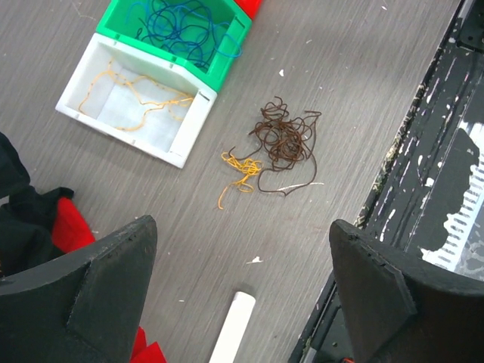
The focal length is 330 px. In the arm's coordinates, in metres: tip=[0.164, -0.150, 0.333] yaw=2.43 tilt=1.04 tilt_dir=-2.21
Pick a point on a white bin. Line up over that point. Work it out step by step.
White bin: at (112, 107)
Spot straight below the gripper: (270, 233)
Gap right in the image ~ -0.245 m
Gap up in the image ~ 0.194 m
Image right, in the arm's axes = (cos(yaw), sin(yaw)) = (cos(2.43), sin(2.43)) = (-0.757, 0.653)
Image up, in the arm's axes = (-sin(yaw), cos(yaw)) = (-0.653, -0.757)
Move = gap right * image right + gap up * image up = -0.245 * (-0.757, 0.653) + 0.194 * (-0.653, -0.757) = (0.059, -0.307) m
New position = tip + move = (0.164, -0.150) + (0.059, -0.307) = (0.223, -0.457) m
Length of the move = sqrt(0.059**2 + (-0.307)**2) = 0.313 m
Lined up already (within 0.02 m)? 0.313 >= 0.02, so no
